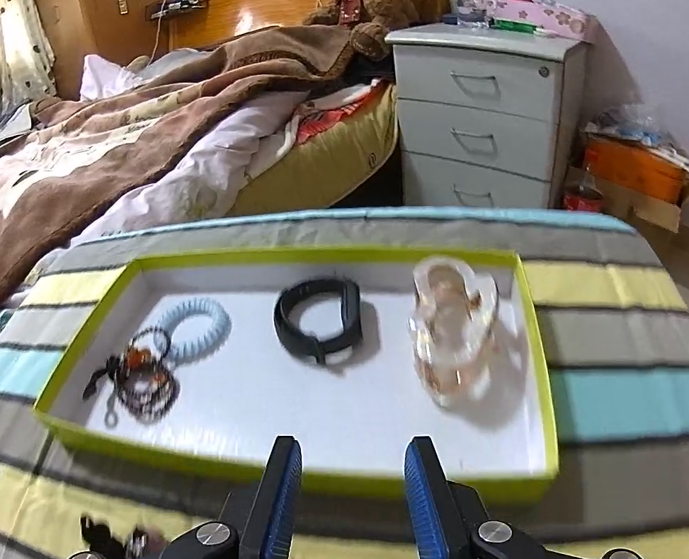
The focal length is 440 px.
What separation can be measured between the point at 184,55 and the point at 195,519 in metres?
1.949

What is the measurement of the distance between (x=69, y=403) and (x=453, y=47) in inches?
36.39

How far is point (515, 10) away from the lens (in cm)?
93.8

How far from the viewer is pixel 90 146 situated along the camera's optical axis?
3.396 feet

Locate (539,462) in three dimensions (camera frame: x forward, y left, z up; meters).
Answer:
(0.168, -0.088, -0.079)

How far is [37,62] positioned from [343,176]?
2.287 metres

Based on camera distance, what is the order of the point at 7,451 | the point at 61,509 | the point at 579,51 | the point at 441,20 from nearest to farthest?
the point at 61,509 → the point at 7,451 → the point at 579,51 → the point at 441,20

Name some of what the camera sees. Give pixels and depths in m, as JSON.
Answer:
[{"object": "tray", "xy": [338, 411], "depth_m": 0.219}]

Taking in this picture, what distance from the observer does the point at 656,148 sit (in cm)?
91.6

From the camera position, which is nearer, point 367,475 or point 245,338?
point 367,475

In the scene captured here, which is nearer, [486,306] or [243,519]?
[243,519]

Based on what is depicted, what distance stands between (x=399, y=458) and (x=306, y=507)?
0.166 ft

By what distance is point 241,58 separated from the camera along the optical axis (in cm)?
105.9

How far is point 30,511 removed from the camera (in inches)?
7.07

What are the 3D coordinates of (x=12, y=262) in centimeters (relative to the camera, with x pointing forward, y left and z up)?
(51.2, 49.1, 4.5)

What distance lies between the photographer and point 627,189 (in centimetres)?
92.8

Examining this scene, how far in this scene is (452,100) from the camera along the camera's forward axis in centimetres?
90.4

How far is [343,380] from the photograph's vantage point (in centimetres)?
23.5
